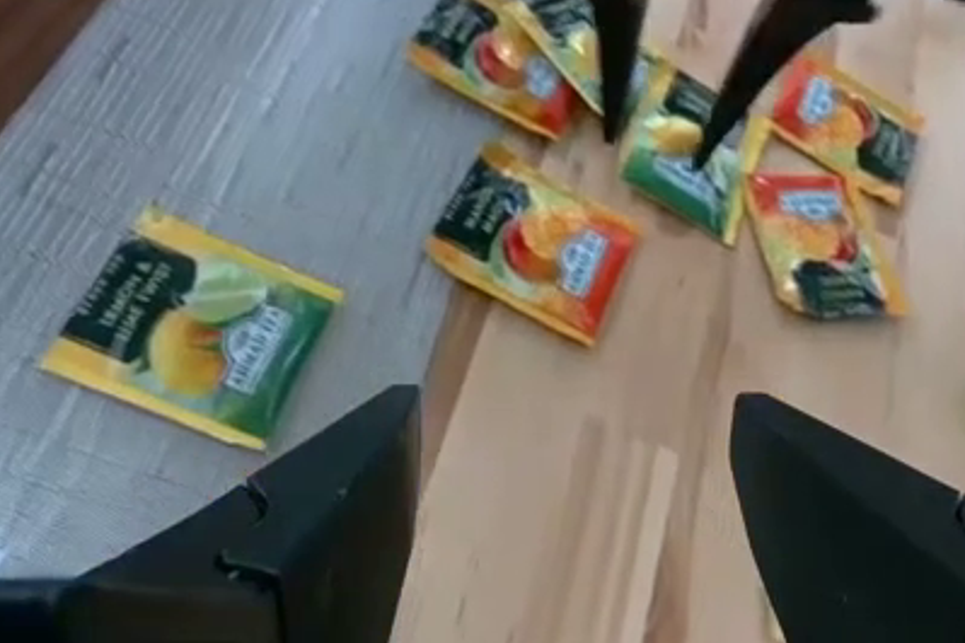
Scanning the image like a line of English text, which would you come to first, the orange-yellow packet at (530, 242) or the yellow-green packet at (192, 332)?
the yellow-green packet

If the left side of the image is trimmed away right up to the gripper, is the green-yellow packet at (697, 194) removed?
no

With x increasing rightward in the image, would sorting the list [the yellow-green packet at (192, 332), the green-yellow packet at (697, 194)] by descending x leave it unchanged?
no

